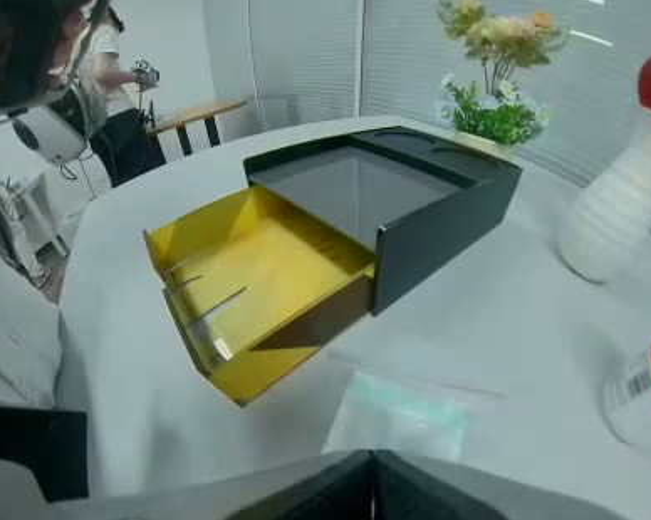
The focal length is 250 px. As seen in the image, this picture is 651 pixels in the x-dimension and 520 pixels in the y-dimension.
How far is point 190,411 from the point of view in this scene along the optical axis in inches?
5.86

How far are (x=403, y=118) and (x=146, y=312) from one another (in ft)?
3.272

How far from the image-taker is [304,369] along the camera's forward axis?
166mm

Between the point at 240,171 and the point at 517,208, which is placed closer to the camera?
the point at 517,208

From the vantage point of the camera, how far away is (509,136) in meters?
0.351

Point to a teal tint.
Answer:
(401,413)

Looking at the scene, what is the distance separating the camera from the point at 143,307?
23.5cm

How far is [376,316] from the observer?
197 mm

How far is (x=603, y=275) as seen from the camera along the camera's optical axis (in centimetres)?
19.4

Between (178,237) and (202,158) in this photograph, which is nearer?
(178,237)

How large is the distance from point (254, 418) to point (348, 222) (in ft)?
0.497

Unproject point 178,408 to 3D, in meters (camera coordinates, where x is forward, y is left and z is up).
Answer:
(0.151, 0.108, -0.097)

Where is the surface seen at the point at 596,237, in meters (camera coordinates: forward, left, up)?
(0.190, -0.288, 0.046)

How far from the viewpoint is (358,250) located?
25.7 centimetres

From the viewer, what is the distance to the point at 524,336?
0.166m

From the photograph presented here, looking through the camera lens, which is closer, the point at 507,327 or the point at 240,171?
the point at 507,327

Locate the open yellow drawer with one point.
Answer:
[255, 277]

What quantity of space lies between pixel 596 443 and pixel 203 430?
28.2cm

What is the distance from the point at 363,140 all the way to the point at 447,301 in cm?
23.3
